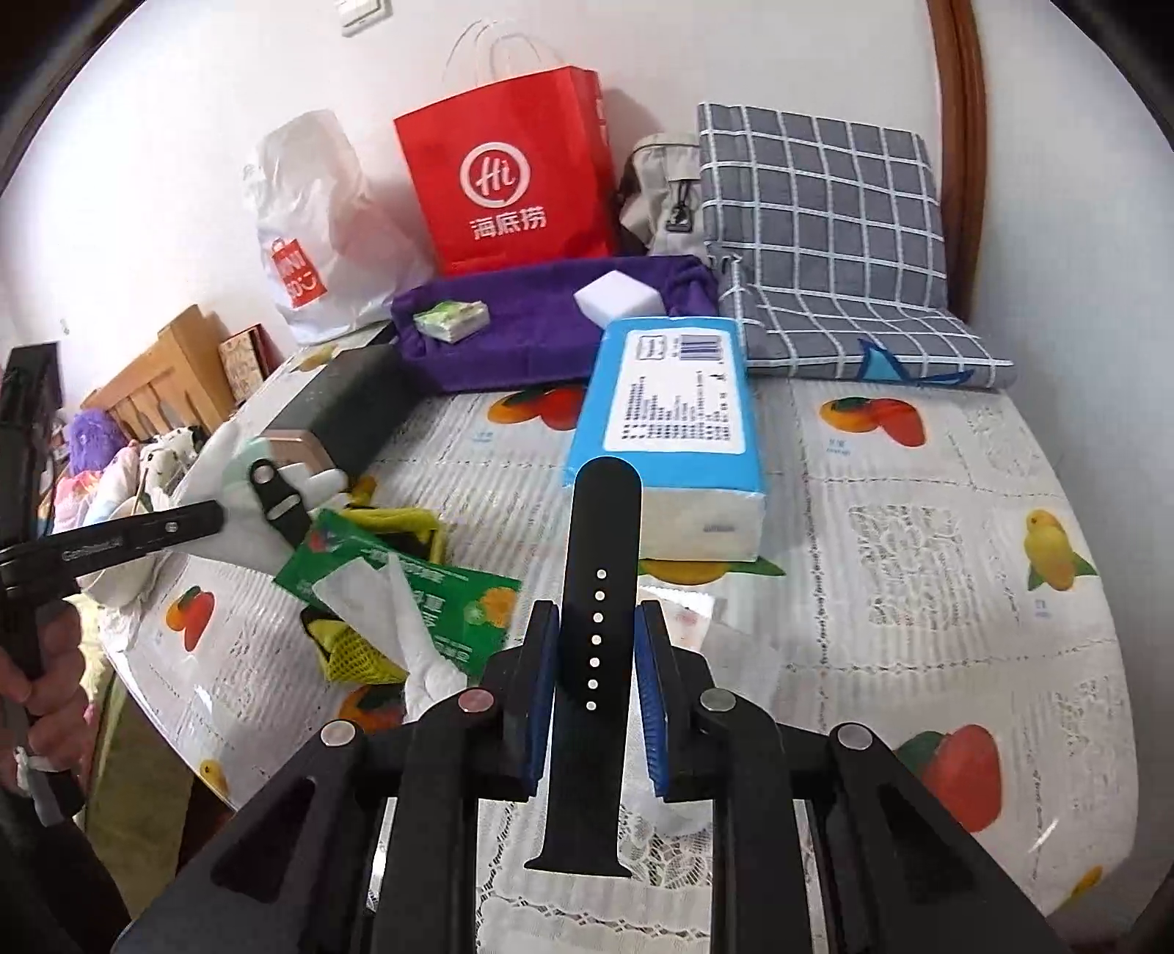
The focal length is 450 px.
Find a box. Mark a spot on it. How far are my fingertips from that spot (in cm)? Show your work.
Where the fingertips would meet: at (600, 624), depth: about 12.9 cm
Box: at (666, 405), depth: about 22.0 cm
Ahead = object depth - fingertip depth = 22.0 - 12.9 = 9.1 cm
Right of the fingertips: about 3.4 cm
Down from the fingertips: about -8.3 cm
Total distance = sqrt(ahead^2 + right^2 + down^2) = sqrt(9.1^2 + 3.4^2 + (-8.3)^2) = 12.8 cm
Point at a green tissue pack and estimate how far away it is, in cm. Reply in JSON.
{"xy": [467, 607], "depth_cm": 21.2}
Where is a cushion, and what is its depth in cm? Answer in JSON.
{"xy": [825, 243], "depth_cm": 35.1}
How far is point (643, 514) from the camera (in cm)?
20.3
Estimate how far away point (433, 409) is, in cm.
36.2
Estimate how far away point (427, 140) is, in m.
0.384
